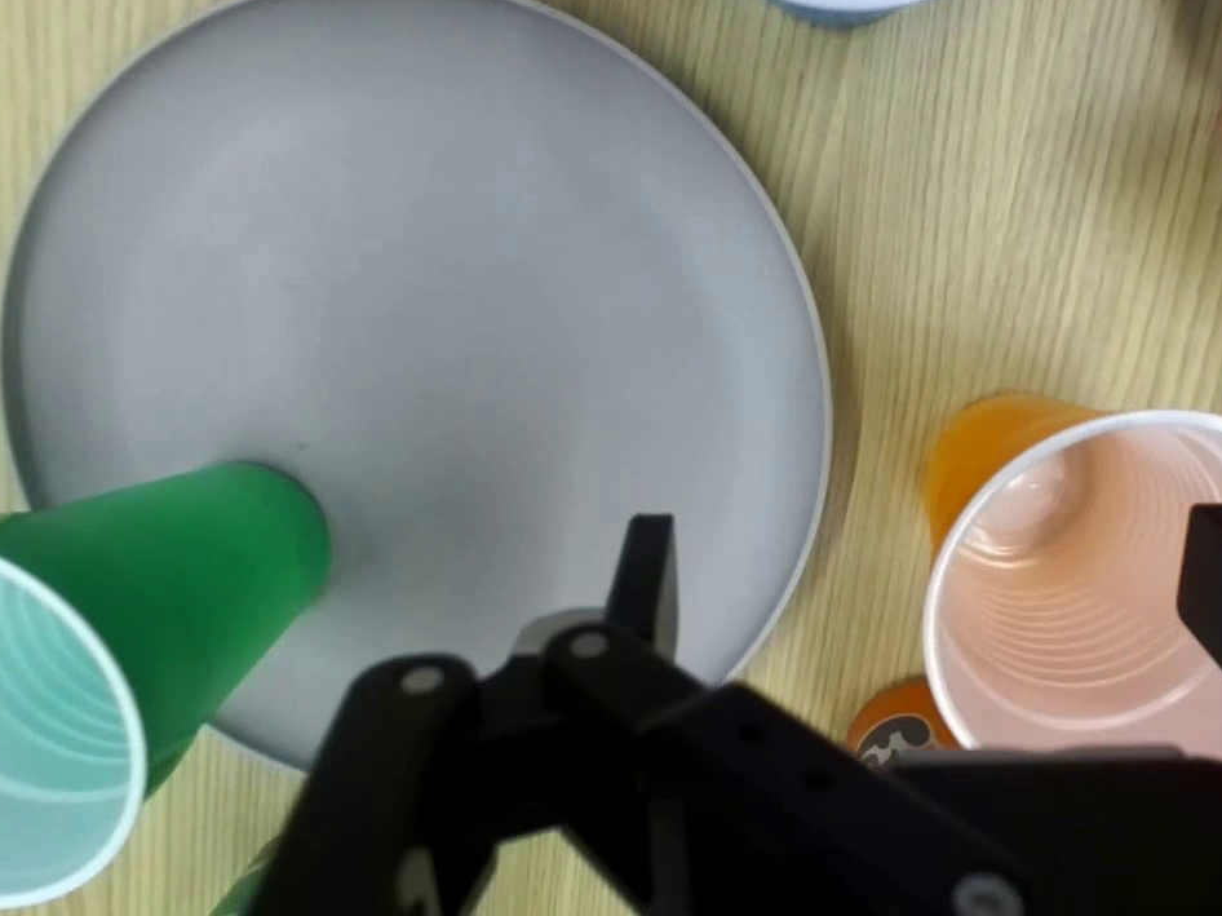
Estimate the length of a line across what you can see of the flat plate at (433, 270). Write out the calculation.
Real span: about 26.5 cm
Edges: (10, 436), (803, 271)
Apparent span = sqrt((803 - 10)^2 + (436 - 271)^2) = 810 px
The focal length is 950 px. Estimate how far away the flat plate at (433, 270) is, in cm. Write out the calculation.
Distance from the camera = focal length * real span / apparent span = 950 * 26.5 / 810 = 31.1 cm
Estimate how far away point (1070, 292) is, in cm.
30.3
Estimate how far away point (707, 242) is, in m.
0.299
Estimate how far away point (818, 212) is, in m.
0.300
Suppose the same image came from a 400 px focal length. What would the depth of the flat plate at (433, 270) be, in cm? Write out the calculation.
Distance from the camera = focal length * real span / apparent span = 400 * 26.5 / 810 = 13.1 cm
